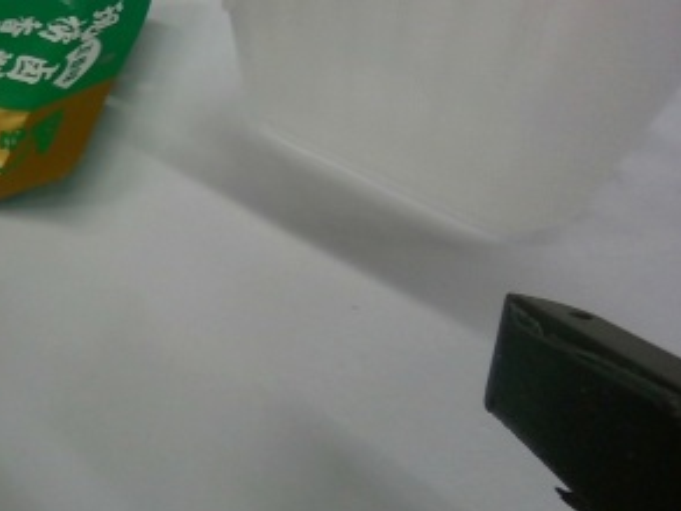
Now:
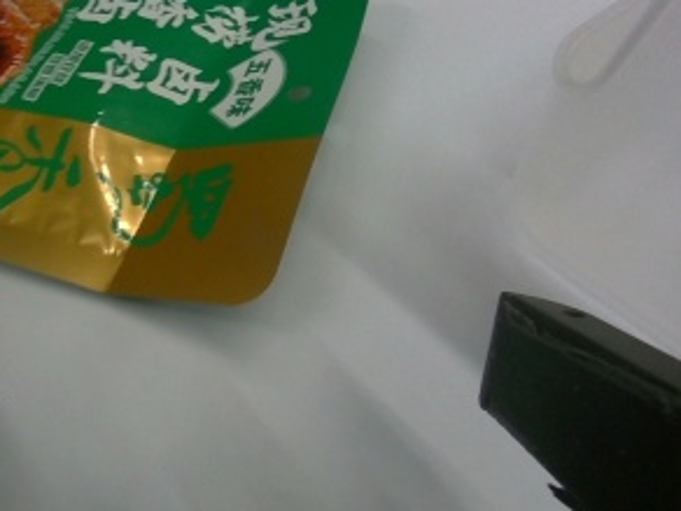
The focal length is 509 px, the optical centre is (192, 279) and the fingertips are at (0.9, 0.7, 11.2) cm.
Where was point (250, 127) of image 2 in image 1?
[76, 85]
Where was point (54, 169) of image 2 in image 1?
out of view
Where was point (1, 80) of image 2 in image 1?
out of view
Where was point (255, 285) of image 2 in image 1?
[70, 164]
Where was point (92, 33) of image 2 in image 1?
out of view
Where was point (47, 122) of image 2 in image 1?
out of view
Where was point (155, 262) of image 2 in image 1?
[14, 176]
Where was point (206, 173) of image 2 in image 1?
[47, 119]
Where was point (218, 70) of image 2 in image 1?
[58, 58]
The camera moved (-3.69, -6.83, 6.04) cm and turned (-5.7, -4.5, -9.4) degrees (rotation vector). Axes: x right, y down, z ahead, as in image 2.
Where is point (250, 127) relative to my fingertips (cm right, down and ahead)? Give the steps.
In image 1: (76, 85)
Lens distortion: small
Without the rotation = (76, 85) rotated by (5.7, 4.5, 9.4) degrees = (151, 14)
Disparity in y = 14 − 127 = -113 px
Pixels from centre = 14 − 279 = -265 px
Depth = (focal length × move down − pixels from centre × move ahead) ÷ disparity = (509 × (-6.83) − (-265) × 6.04) ÷ (-113) = (-3476.47 − (-1600.6)) ÷ (-113) = -1875.87 ÷ (-113) = 16.6 cm
Right of the camera = (x − centre x) × depth ÷ focal length = (250 − 192) × 16.6 ÷ 509 = 1.9 cm
Down from the camera = (y − centre y) × depth ÷ focal length = (127 − 279) × 16.6 ÷ 509 = -5.0 cm
From the fingertips = (right, down, depth) − fingertips = (1.9, -5.0, 16.6) − (0.9, 0.7, 11.2) = (1.0, -5.7, 5.4) cm
Between the fingers? no
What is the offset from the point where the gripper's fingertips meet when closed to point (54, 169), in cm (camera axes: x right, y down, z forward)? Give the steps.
In image 1: out of view, so can't triangulate
Estimated depth ≈ 17.4 cm
Right of the camera = (x − centre x) × depth ÷ focal length = (54 − 192) × 17.4 ÷ 509 = -4.7 cm
Down from the camera = (y − centre y) × depth ÷ focal length = (169 − 279) × 17.4 ÷ 509 = -3.8 cm
From the fingertips = (right, down, depth) − fingertips = (-4.7, -3.8, 17.4) − (0.9, 0.7, 11.2) = (-5.6, -4.5, 6.2) cm
Between the fingers? no
